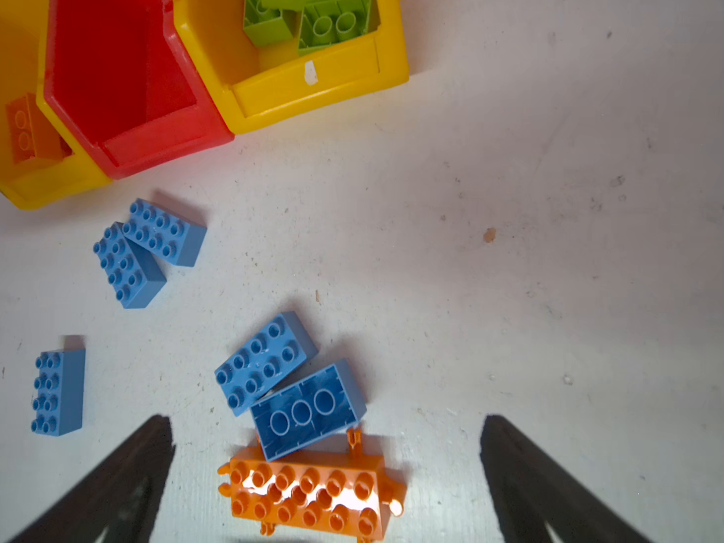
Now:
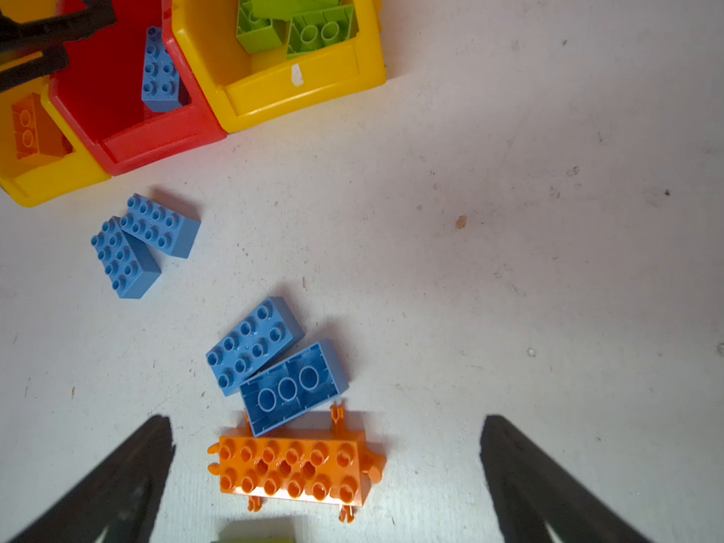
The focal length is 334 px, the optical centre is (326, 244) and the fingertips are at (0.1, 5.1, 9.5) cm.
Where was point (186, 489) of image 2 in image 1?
[196, 507]
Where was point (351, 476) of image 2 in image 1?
[370, 509]
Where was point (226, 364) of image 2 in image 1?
[235, 382]
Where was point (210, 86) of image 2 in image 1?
[215, 85]
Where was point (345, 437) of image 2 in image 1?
[363, 465]
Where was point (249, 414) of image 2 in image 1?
[261, 436]
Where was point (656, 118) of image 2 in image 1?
[715, 122]
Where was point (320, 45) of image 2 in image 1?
[335, 39]
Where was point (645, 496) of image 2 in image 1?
[695, 542]
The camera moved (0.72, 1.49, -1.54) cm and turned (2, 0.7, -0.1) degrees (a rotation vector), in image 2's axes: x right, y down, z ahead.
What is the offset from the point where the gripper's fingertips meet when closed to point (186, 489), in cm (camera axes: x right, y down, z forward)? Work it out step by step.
Same point in image 1: (196, 507)
Lens distortion: small
With the camera's turn undone = (196, 507) rotated by (-2, -0.7, 0.1) degrees = (187, 528)
Shift in y = 528 - 489 = 39 px
Pixels from centre = 528 - 244 = 284 px
Depth = (focal length · move down - pixels from centre · move ahead) / shift = (334 · 1.49 - 284 · (-1.54)) / 39 = (497.66 - (-437.36)) / 39 = 935.02 / 39 = 24.0 cm
Right of the camera ≈ -10.1 cm
Down from the camera ≈ 16.4 cm
Offset = (right, down, depth) - fingertips = (-10.1, 16.4, 24.0) - (0.1, 5.1, 9.5) = (-10.2, 11.3, 14.5) cm
Would the fingertips close on that exact spot? no
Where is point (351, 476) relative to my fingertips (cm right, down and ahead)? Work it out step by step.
Same point in image 1: (370, 509)
Lens distortion: small
With the camera's turn undone = (370, 509) rotated by (-2, -0.7, 0.1) degrees = (367, 528)
Shift in y = 528 - 476 = 52 px
Pixels from centre = 528 - 244 = 284 px
Depth = (focal length · move down - pixels from centre · move ahead) / shift = (334 · 1.49 - 284 · (-1.54)) / 52 = (497.66 - (-437.36)) / 52 = 935.02 / 52 = 18.0 cm
Right of the camera ≈ 1.3 cm
Down from the camera ≈ 11.7 cm
Offset = (right, down, depth) - fingertips = (1.3, 11.7, 18.0) - (0.1, 5.1, 9.5) = (1.2, 6.6, 8.5) cm
Would the fingertips close on that exact spot? no
